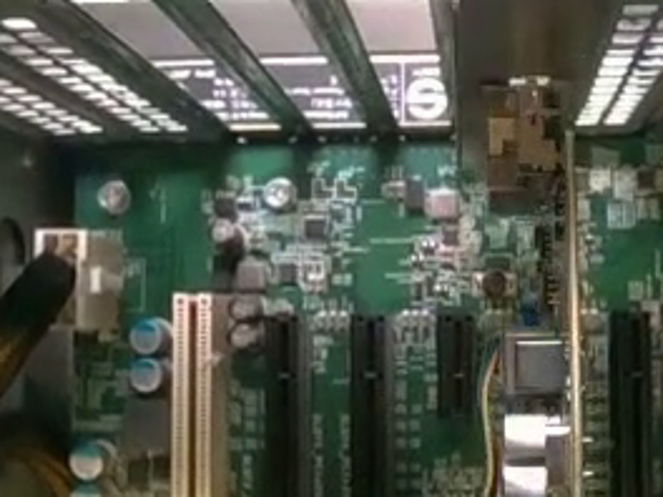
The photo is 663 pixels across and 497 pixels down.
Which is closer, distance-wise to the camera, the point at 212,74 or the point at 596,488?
the point at 212,74

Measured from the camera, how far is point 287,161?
248 mm

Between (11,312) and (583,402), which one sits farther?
(583,402)

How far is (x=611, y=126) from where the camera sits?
0.226 metres

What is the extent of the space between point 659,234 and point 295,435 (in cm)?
10.0

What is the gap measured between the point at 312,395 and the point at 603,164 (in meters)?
0.090

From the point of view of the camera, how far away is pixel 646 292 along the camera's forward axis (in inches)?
9.09

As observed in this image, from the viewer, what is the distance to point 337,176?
24.6 cm

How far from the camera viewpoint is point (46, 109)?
0.711ft

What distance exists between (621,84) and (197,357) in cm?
11.4

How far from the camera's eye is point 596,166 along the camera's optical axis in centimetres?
23.6

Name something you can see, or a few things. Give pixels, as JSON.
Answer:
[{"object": "gpu", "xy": [571, 493]}]

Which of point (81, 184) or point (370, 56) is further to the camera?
point (81, 184)

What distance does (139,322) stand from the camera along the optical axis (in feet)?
0.803

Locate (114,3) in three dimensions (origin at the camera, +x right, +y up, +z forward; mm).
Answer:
(-33, 37, 155)

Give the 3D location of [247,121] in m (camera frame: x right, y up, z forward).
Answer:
(-0.019, 0.029, 0.234)

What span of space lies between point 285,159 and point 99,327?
6.0 cm

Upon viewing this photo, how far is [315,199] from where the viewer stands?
0.246 metres
